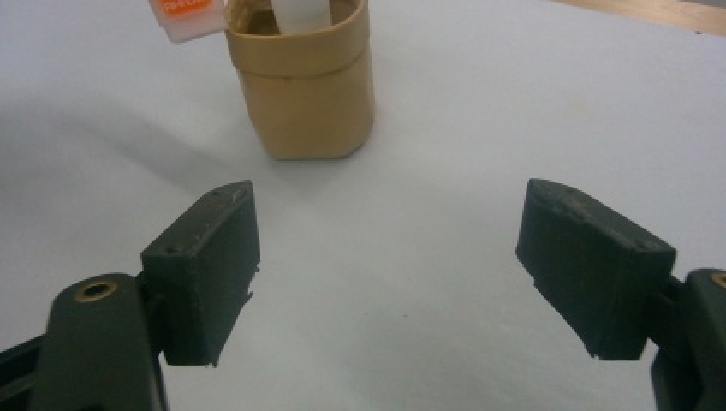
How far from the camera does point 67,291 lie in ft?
0.212

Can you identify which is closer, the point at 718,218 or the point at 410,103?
the point at 718,218

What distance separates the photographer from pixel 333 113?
18.3 cm

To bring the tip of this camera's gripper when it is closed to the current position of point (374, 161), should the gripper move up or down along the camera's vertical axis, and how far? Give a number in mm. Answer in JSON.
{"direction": "up", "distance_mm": 31}

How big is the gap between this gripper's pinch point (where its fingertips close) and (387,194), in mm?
84

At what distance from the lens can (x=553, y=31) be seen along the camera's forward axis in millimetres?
286

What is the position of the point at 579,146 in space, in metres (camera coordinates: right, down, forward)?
(0.124, -0.034, 0.211)

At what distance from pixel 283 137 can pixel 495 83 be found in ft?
0.493

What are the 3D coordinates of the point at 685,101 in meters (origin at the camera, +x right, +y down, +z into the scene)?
(0.199, -0.064, 0.228)

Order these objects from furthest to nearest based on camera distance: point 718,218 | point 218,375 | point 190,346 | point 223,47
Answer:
1. point 223,47
2. point 718,218
3. point 218,375
4. point 190,346

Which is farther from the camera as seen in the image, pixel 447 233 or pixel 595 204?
pixel 447 233

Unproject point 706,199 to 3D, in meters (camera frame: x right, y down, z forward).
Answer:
(0.171, -0.003, 0.184)

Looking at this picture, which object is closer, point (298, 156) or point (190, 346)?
point (190, 346)

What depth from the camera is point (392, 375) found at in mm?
140

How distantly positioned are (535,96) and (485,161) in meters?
0.071

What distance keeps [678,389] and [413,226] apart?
4.93 inches

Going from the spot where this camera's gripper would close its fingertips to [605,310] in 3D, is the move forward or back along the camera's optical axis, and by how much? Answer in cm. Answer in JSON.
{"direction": "back", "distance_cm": 3.9}

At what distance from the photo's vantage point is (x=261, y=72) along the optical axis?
165 millimetres

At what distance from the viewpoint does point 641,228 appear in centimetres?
7.4

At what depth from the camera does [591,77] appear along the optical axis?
0.814ft

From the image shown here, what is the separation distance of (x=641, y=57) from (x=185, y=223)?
31.4 cm

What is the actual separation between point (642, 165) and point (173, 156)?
26.5 cm

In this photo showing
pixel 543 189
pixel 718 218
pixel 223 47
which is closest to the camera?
pixel 543 189

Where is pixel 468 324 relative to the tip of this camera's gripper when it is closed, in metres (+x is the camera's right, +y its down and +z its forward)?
(0.034, 0.042, 0.039)

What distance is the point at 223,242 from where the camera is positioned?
79mm

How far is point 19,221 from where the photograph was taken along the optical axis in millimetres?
195
